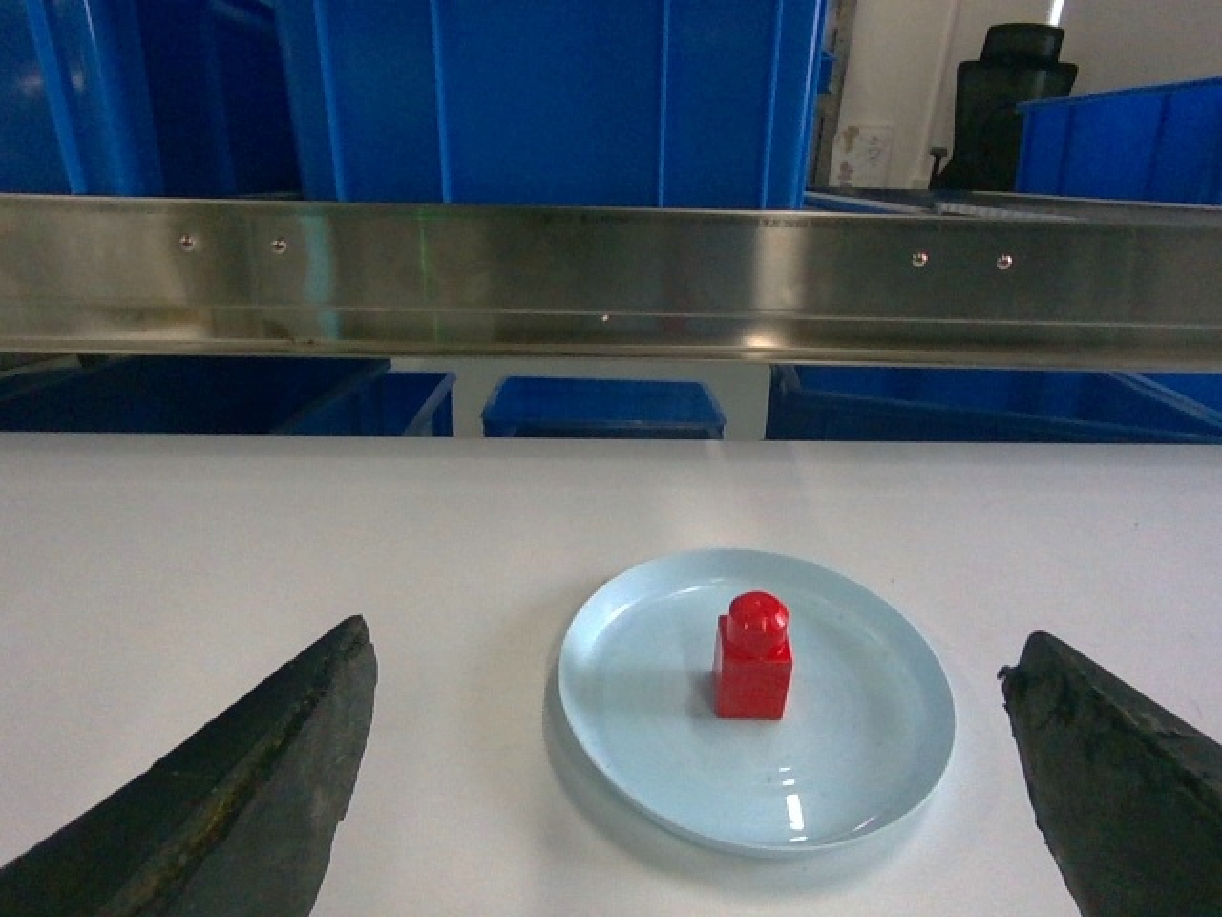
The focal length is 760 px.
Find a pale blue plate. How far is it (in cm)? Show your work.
Location: (631, 736)
Edges: (562, 703), (951, 703)
Apparent size = 951 − 562 = 389 px
True size ≈ 17.9 cm
Depth = focal length × true size ÷ apparent size = 760 × 17.9 ÷ 389 = 35.0 cm
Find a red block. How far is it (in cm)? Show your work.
Location: (751, 658)
Edges: (752, 720), (758, 590)
Apparent size = √((758 − 752)² + (720 − 590)²) = 130 px
True size ≈ 6.1 cm
Depth = focal length × true size ÷ apparent size = 760 × 6.1 ÷ 130 = 35.7 cm
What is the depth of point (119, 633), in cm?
39.4
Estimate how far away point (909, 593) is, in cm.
44.0
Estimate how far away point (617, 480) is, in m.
0.54
